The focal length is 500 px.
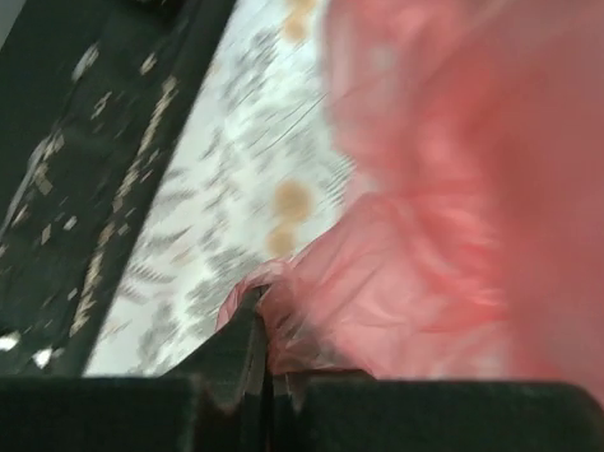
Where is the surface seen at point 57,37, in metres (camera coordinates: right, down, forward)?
(-0.191, -0.147, 0.379)

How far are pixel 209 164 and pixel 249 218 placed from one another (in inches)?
2.23

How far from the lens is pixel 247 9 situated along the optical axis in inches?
18.45

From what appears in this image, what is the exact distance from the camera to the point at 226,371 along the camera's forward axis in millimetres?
81

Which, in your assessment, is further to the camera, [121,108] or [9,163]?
[121,108]

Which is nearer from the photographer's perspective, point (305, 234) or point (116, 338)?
point (116, 338)

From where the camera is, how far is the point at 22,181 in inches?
13.76

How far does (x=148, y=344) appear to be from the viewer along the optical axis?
0.372m

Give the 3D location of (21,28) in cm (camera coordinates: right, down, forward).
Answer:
(-21.4, -15.0, 36.7)

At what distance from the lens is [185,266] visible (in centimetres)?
39.6

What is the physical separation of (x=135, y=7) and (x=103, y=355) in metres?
0.287

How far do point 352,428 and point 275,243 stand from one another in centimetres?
40.8

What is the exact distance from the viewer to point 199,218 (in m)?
0.409

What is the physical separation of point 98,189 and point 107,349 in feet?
0.397

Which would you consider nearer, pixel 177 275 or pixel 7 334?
pixel 7 334

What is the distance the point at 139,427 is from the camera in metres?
0.031

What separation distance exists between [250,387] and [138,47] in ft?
1.320

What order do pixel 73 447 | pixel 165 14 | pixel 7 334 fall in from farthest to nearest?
pixel 165 14, pixel 7 334, pixel 73 447

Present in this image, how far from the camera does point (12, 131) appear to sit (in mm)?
351

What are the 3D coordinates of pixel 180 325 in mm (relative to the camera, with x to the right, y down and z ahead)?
(-95, 78, 386)

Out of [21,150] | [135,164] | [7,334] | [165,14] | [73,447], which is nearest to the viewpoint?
[73,447]

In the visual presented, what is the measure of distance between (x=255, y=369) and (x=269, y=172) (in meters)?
0.374

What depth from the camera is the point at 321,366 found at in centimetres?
8.4
